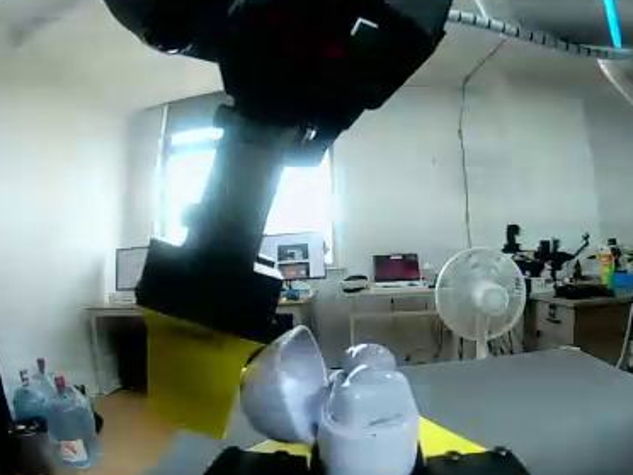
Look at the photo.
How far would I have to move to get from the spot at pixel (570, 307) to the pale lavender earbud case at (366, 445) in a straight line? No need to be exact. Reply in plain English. 1.6 meters
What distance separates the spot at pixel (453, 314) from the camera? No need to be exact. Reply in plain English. Around 1.1 meters.
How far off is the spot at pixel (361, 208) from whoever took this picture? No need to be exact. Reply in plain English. Somewhere near 2.9 meters.
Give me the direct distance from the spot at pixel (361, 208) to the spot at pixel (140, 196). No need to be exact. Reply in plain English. Around 2.0 meters.
